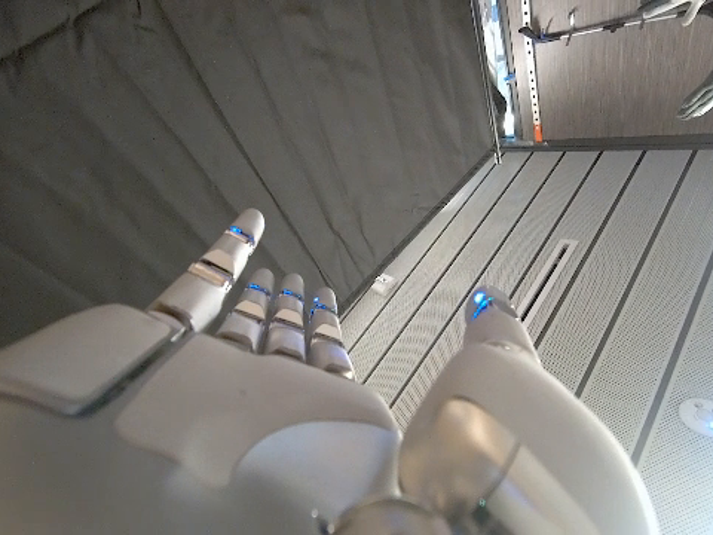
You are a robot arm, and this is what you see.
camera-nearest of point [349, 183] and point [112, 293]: point [112, 293]
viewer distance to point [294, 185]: 76.3 cm
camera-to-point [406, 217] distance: 102.7 cm
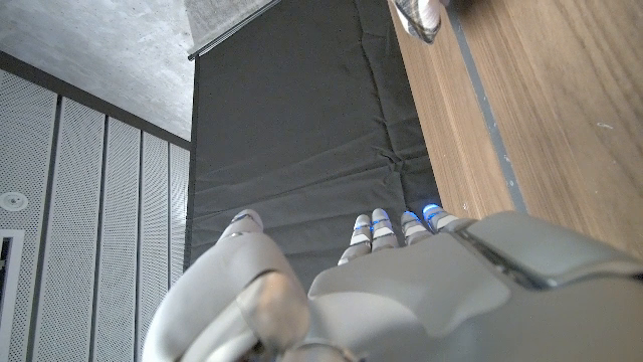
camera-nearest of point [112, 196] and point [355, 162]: point [355, 162]
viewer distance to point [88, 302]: 104.5 cm
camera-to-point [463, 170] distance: 33.0 cm
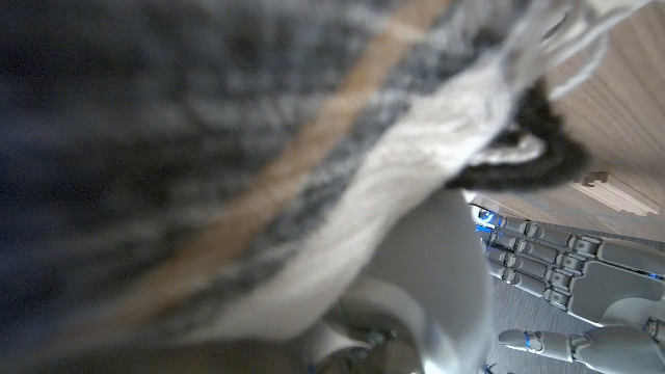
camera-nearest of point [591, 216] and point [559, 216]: point [591, 216]
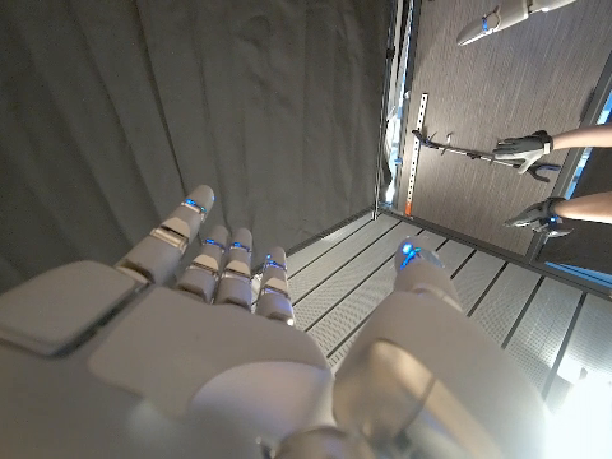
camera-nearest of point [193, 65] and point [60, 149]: point [60, 149]
